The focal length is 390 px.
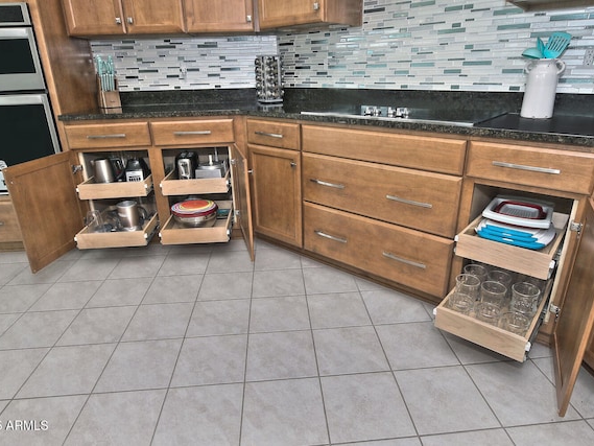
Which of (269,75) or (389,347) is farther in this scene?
(269,75)

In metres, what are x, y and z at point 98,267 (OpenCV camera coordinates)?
(-1.19, 0.27, 2.38)

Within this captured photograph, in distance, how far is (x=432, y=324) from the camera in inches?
69.3

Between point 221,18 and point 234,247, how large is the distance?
144 cm

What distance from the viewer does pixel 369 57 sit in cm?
236

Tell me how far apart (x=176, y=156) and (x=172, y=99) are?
50cm

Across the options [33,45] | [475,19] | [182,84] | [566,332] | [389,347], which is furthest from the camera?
[182,84]

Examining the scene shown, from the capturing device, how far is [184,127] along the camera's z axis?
7.85 ft

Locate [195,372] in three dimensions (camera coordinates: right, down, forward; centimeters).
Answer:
(-39, 58, 154)

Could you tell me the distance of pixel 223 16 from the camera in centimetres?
244

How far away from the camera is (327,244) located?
220 cm

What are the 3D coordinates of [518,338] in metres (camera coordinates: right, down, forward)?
(0.76, 0.40, 1.33)

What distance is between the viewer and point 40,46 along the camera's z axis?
228 centimetres

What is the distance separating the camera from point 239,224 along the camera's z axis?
2.64 metres

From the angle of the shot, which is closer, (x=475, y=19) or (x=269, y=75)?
(x=475, y=19)

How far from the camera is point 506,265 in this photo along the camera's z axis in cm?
143

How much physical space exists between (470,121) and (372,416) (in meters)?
1.22

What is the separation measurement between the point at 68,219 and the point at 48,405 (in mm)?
1331

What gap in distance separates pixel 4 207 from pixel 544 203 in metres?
2.98

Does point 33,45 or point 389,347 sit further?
point 33,45

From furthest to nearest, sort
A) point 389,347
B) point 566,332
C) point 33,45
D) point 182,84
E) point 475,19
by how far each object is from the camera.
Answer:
1. point 182,84
2. point 33,45
3. point 475,19
4. point 389,347
5. point 566,332

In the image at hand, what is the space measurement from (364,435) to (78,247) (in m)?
1.91

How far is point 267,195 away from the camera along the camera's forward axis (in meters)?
2.42
